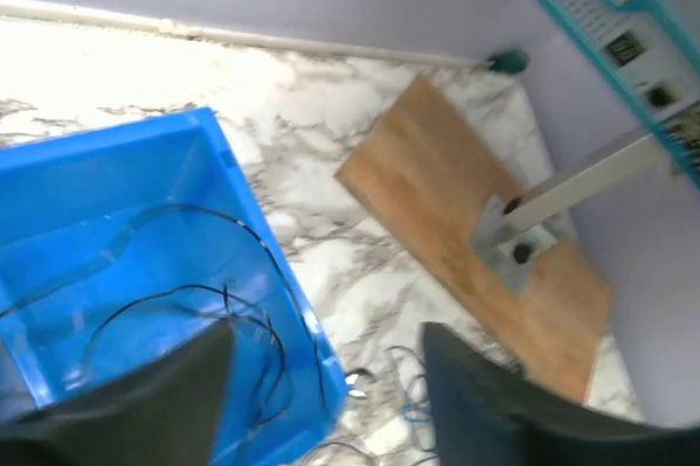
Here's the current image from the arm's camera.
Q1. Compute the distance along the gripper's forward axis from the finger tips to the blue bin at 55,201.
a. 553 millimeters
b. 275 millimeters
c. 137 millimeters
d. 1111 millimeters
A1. c. 137 millimeters

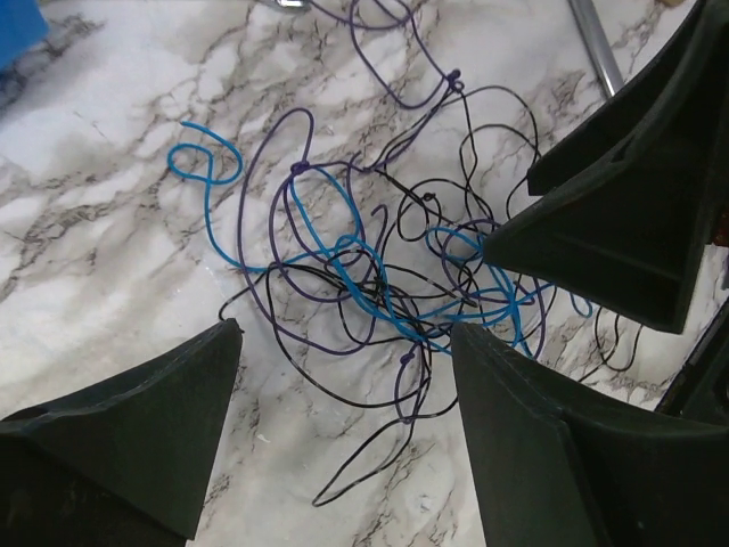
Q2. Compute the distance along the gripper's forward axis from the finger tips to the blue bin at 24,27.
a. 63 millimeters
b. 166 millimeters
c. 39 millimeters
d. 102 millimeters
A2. d. 102 millimeters

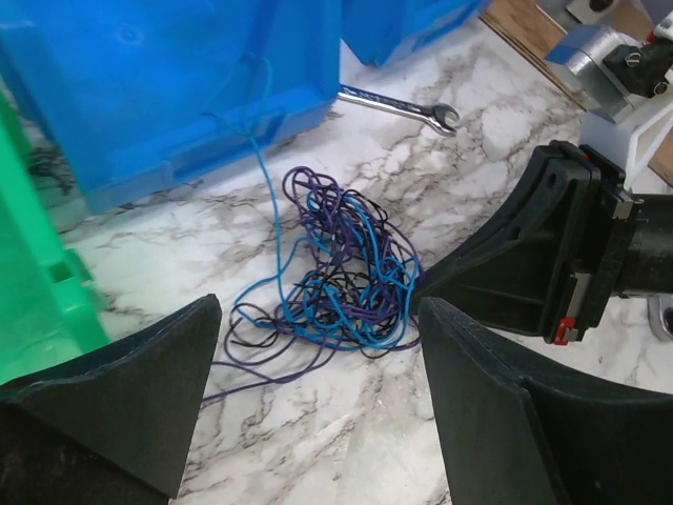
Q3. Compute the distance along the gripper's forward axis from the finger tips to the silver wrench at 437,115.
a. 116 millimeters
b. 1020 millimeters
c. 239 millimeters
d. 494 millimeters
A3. c. 239 millimeters

